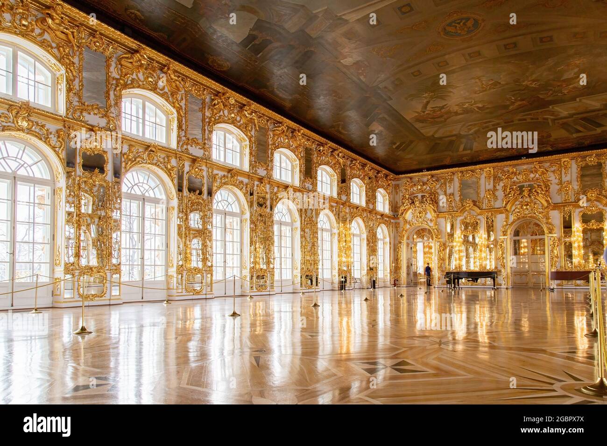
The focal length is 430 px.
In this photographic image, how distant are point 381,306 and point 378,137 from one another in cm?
1374

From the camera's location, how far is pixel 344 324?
7.50 m

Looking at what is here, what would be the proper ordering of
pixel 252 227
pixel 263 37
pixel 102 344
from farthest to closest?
pixel 252 227
pixel 263 37
pixel 102 344

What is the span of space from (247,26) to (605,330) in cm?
1188

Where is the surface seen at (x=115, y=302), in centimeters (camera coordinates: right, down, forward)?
(-538, 226, 1227)

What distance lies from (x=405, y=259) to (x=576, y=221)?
10.4 m

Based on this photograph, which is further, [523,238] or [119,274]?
[523,238]

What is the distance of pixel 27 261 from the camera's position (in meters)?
10.8

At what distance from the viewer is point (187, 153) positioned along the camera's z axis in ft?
48.8

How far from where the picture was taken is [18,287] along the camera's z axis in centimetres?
1048

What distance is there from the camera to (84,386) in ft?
11.2

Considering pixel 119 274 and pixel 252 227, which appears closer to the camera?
pixel 119 274

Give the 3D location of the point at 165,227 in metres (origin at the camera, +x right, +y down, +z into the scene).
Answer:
(-4.65, 0.15, 14.47)

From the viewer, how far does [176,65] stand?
1460 centimetres

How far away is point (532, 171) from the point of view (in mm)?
26125

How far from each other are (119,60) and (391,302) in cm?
1119

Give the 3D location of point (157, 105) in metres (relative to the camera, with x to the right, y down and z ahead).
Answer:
(-4.91, -3.97, 14.45)

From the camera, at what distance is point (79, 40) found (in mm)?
11883

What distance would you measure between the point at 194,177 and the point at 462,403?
44.3 ft

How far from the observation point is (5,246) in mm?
10422

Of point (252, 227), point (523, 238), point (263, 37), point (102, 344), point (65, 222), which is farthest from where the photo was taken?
point (523, 238)

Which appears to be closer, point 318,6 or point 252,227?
point 318,6
